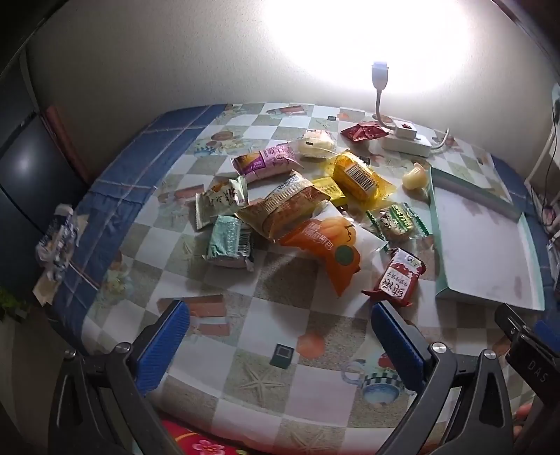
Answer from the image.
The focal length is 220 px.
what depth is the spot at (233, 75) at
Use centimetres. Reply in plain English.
From the viewpoint of this photo, the spot at (233, 75) is 46.8cm away.

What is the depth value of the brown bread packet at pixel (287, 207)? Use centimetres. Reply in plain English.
Looking through the camera, the brown bread packet at pixel (287, 207) is about 24.6cm away.

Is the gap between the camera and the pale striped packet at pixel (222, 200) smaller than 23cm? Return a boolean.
False

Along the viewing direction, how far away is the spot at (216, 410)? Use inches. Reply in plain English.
Measured from the camera, the spot at (216, 410) is 6.6in away.

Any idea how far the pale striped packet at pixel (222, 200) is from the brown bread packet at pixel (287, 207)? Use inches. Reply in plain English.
The pale striped packet at pixel (222, 200) and the brown bread packet at pixel (287, 207) sit about 4.0in from each other.

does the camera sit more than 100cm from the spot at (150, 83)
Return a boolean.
False

